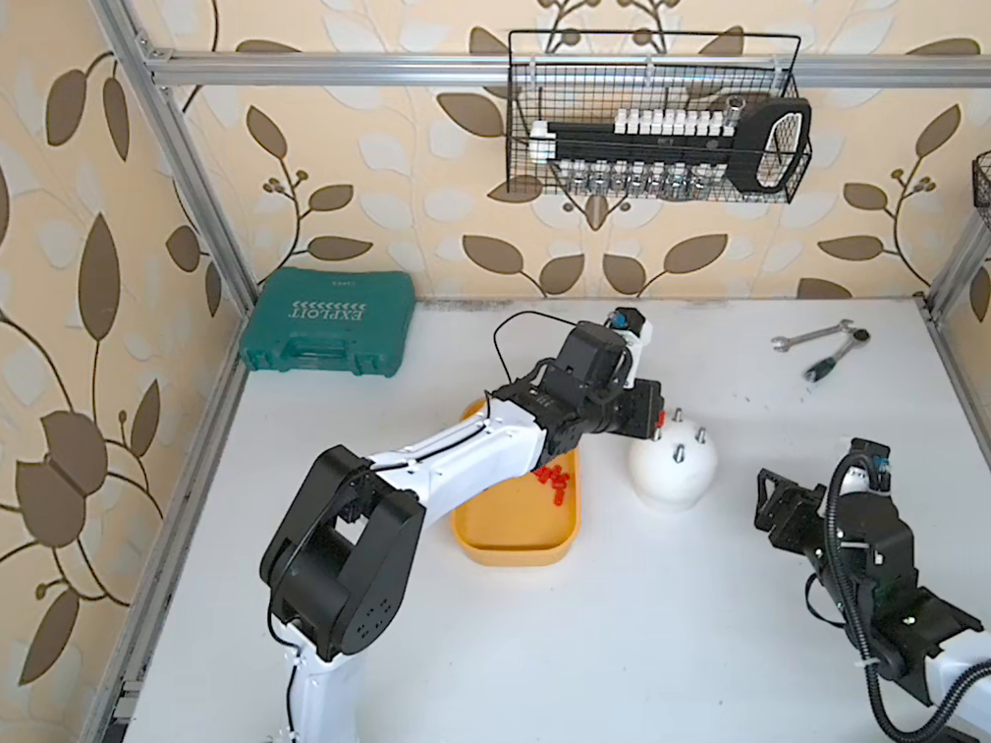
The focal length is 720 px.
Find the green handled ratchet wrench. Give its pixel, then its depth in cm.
(818, 370), 111.5 cm
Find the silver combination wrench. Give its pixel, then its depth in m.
(782, 342), 1.169 m
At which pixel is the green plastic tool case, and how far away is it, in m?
(302, 320), 1.139 m
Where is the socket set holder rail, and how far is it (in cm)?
(756, 143), 85.2 cm
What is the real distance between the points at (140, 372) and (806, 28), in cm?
98.1
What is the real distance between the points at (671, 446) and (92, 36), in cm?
86.9
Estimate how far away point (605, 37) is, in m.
0.924
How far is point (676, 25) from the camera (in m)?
0.911
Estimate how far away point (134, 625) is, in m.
0.929
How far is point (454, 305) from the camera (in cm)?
123.7
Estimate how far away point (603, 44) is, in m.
0.926
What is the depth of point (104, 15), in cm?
86.8
